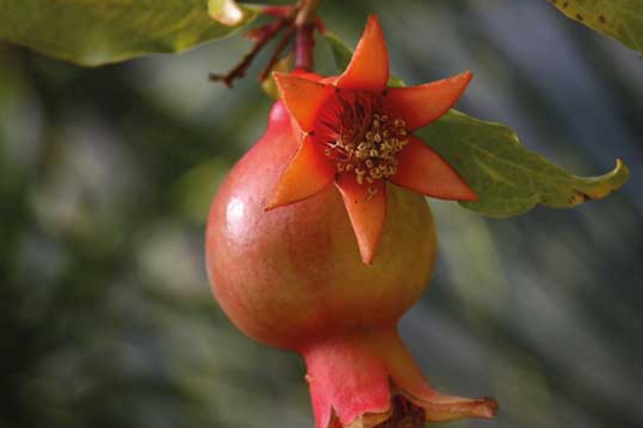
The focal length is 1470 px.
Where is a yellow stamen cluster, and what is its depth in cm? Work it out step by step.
Location: (367, 147)
Edges: (336, 167), (405, 124)
Size in pixels = √((405 − 336)² + (167 − 124)²) = 81 px
True size ≈ 1.5 cm
Depth = focal length × true size ÷ size in pixels = 1470 × 1.5 ÷ 81 = 27.2 cm
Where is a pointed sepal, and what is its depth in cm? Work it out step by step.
Location: (364, 212)
Edges: (353, 174), (370, 263)
Size in pixels = √((370 − 353)² + (263 − 174)²) = 91 px
True size ≈ 1.7 cm
Depth = focal length × true size ÷ size in pixels = 1470 × 1.7 ÷ 91 = 27.5 cm
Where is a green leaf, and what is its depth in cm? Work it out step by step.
Location: (501, 162)
Edges: (325, 37), (597, 198)
Size in pixels = √((597 − 325)² + (198 − 37)²) = 316 px
True size ≈ 6.3 cm
Depth = focal length × true size ÷ size in pixels = 1470 × 6.3 ÷ 316 = 29.3 cm
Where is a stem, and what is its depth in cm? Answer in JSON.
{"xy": [305, 48], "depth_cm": 31.4}
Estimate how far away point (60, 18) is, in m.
0.314
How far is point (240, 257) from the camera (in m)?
0.283
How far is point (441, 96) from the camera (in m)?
0.273
